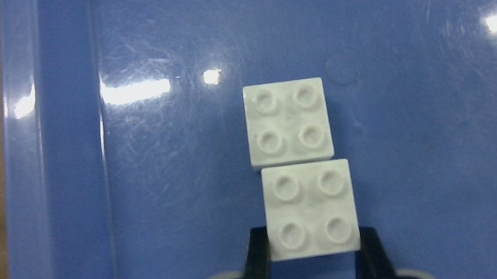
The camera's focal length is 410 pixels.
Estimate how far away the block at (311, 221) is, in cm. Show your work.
Actual span ≈ 3.1 cm
Opposite edges: (304, 163), (316, 255)
Span in pixels = √((316 - 304)² + (255 - 163)²) = 93 px
Depth = focal length · actual span / span in pixels = 410 · 3.1 / 93 = 13.7 cm
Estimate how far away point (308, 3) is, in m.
0.192
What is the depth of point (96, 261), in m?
0.154
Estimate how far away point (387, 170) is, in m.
0.171
